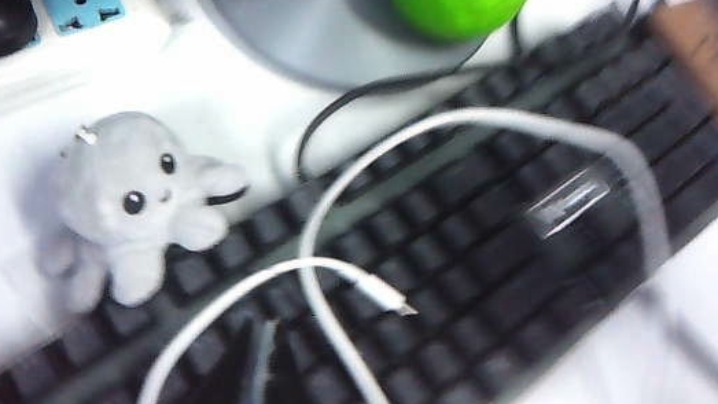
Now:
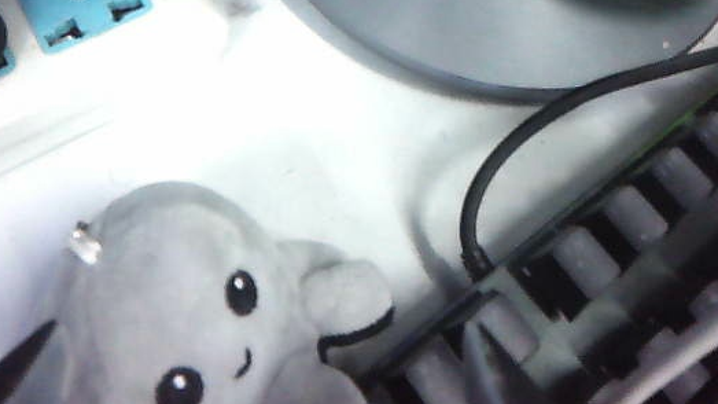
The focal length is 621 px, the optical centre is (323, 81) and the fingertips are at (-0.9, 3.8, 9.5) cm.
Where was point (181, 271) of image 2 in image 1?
[138, 148]
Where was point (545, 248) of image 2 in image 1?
[342, 168]
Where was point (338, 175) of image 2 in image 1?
[229, 126]
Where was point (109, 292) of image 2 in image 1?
[101, 155]
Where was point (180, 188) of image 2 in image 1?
[139, 113]
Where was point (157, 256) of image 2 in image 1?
[126, 140]
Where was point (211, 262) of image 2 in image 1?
[153, 145]
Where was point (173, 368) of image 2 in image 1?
[131, 191]
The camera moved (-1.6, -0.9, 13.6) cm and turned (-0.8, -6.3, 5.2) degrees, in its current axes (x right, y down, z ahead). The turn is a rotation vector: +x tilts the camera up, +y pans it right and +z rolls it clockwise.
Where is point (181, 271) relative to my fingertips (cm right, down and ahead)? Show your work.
Match in image 1: (138, 148)
Lens distortion: small
Without the rotation = (138, 148) rotated by (0.8, 6.3, -5.2) degrees = (217, 151)
Disparity in y = 151 − 271 = -120 px
Pixels from centre = 151 − 81 = 70 px
Depth = (focal length × move down − pixels from centre × move ahead) / disparity = (621 × (-0.9) − 70 × 13.6) / (-120) = (-558.9 − 952) / (-120) = -1510.9 / (-120) = 12.6 cm
Right of the camera = (x − centre x) × depth / focal length = (181 − 323) × 12.6 / 621 = -2.9 cm
Down from the camera = (y − centre y) × depth / focal length = (271 − 81) × 12.6 / 621 = 3.9 cm
From the fingertips = (right, down, depth) − fingertips = (-2.9, 3.9, 12.6) − (-0.9, 3.8, 9.5) = (-2.0, 0.1, 3.1) cm
Between the fingers? no
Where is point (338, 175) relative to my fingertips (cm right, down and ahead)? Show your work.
Match in image 1: (229, 126)
Lens distortion: small
Without the rotation = (229, 126) rotated by (0.8, 6.3, -5.2) degrees = (302, 122)
Disparity in y = 122 − 175 = -53 px
Pixels from centre = 122 − 81 = 41 px
Depth = (focal length × move down − pixels from centre × move ahead) / disparity = (621 × (-0.9) − 41 × 13.6) / (-53) = (-558.9 − 557.6) / (-53) = -1116.5 / (-53) = 21.1 cm
Right of the camera = (x − centre x) × depth / focal length = (338 − 323) × 21.1 / 621 = 0.5 cm
Down from the camera = (y − centre y) × depth / focal length = (175 − 81) × 21.1 / 621 = 3.2 cm
From the fingertips = (right, down, depth) − fingertips = (0.5, 3.2, 21.1) − (-0.9, 3.8, 9.5) = (1.4, -0.6, 11.6) cm
Between the fingers? no
